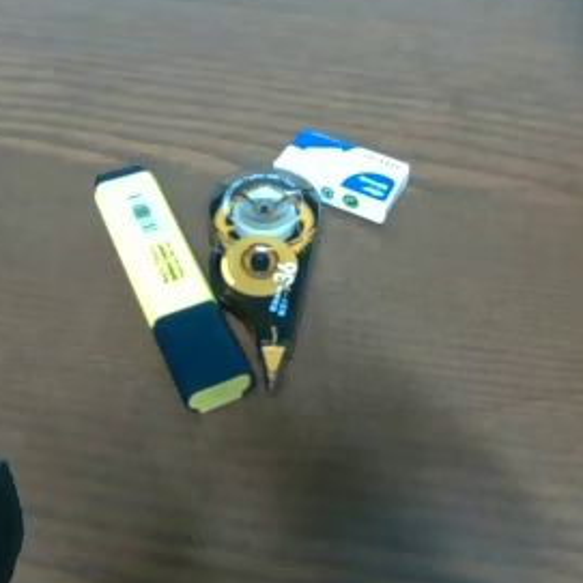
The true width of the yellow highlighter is 2.4 cm.
